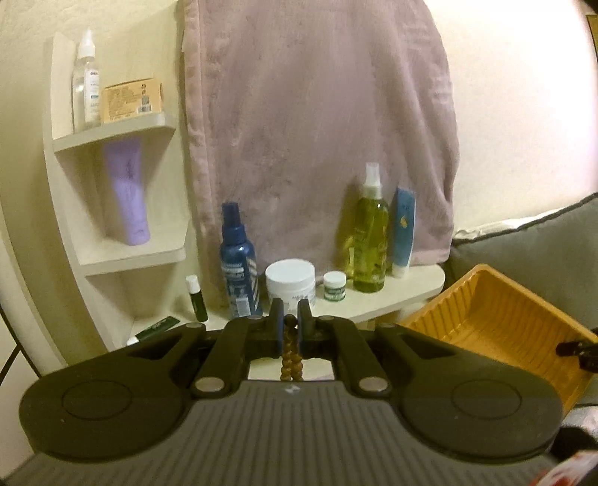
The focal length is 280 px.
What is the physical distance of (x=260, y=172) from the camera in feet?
1.061

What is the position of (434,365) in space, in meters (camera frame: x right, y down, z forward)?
(0.038, 0.034, 0.062)

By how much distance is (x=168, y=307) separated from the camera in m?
0.355

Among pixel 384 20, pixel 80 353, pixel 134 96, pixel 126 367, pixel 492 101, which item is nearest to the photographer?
pixel 126 367

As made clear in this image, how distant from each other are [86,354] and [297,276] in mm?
383

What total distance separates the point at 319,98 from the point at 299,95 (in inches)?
1.01

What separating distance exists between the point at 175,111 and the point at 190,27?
105 millimetres

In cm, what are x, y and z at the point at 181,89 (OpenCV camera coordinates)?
(-12.6, -16.9, 26.7)

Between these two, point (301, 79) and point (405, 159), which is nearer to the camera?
point (301, 79)

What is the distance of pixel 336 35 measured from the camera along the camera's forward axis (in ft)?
0.931

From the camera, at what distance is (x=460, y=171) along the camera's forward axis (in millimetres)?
481

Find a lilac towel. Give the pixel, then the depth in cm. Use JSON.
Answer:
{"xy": [318, 131], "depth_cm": 32.4}

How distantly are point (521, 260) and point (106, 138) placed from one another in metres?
0.558

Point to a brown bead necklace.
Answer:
(290,357)

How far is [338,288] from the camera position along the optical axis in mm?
361

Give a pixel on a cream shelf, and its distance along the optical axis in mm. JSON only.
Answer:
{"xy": [373, 303], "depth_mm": 357}

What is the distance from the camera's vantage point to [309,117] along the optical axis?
31.4 cm

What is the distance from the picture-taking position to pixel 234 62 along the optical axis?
10.43 inches

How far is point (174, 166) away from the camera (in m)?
0.303

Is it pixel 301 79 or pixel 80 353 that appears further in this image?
pixel 80 353
